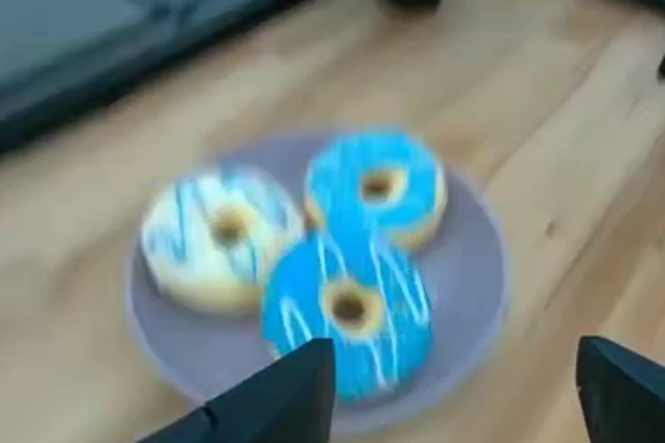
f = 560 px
(1) how far left-right is the small blue donut at (344, 296) relative to the hand
I need it in cm. No need to be exact.
Solution: 4 cm to the left
(2) What left-right shift would put the TCP in line with the small cream donut at (223, 226) (cm)? No need to be exact.
Solution: 11 cm to the left
(3) Compared with the jaws, is the lavender plate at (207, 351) on the left or the right?
Solution: left
(4) What's the along-axis gap between the gripper tips and the small cream donut at (223, 226) (cm)? No need to be exact.
Solution: 18 cm
(5) Camera distance of the lavender plate (cm)? No need to be exact.
Solution: 27 cm
(6) Along the approach vector, what's the offset from the TCP to the small blue donut at (344, 296) (cm)? No need to be exact.
Solution: 15 cm
